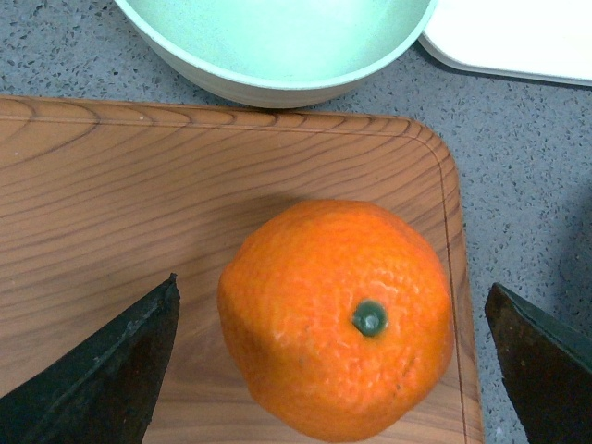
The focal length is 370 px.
- Across, is the orange at 336,305 bigger than 10 cm?
= No.
- Looking at this photo, is the orange at 336,305 or the wooden board at 122,194 farther from where the picture was taken?
= wooden board
